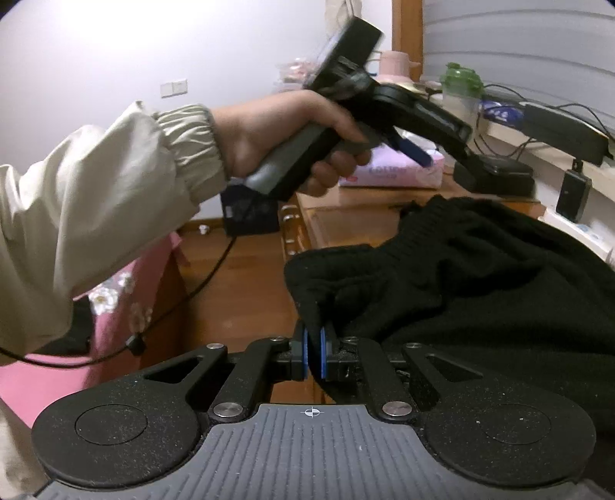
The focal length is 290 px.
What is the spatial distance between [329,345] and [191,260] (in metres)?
1.621

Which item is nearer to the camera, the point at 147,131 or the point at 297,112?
the point at 147,131

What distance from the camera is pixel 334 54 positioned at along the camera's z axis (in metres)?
0.189

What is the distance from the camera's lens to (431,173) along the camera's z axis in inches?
15.11

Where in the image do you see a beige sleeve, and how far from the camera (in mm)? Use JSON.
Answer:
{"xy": [115, 184], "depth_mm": 168}

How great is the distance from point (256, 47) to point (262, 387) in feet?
5.757

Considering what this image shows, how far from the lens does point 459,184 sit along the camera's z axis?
0.431 m

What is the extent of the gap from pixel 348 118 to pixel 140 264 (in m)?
0.878

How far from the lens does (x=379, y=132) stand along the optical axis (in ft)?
0.791

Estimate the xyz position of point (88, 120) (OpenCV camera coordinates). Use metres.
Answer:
(-1.489, -0.885, 1.256)

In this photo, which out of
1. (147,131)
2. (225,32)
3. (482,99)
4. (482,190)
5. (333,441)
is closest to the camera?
(333,441)

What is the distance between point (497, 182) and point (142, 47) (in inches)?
74.72

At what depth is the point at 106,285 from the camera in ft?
2.186

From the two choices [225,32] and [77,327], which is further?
[225,32]

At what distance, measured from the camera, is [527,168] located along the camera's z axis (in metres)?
0.384

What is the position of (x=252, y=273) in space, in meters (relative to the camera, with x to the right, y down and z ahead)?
(-0.332, 0.089, 1.457)

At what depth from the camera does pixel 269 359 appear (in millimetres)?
87

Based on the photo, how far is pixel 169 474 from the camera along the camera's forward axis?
0.034 m
